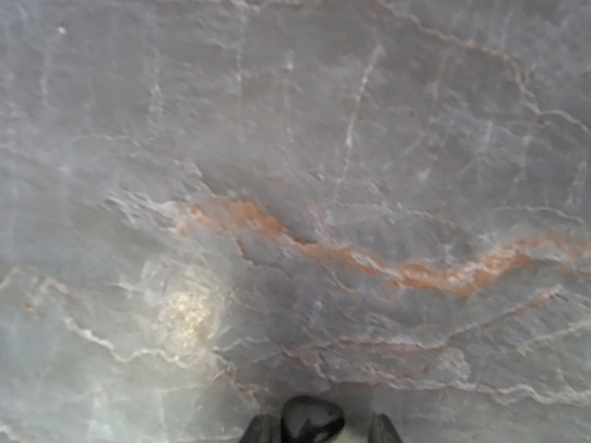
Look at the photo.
- spatial distance the black earbud located at (x=309, y=430) to pixel (x=172, y=241): 5.8 cm
- lens-to-pixel (x=526, y=228) distance: 8.6 cm
- the black earbud located at (x=309, y=430) camera depth: 9.3 cm
- pixel (x=387, y=266) range from camera: 8.9 cm
- depth to pixel (x=571, y=355): 9.1 cm
- pixel (x=147, y=44) observed depth: 8.3 cm
- pixel (x=172, y=241) depth: 9.0 cm
- pixel (x=440, y=319) depth estimate: 9.1 cm
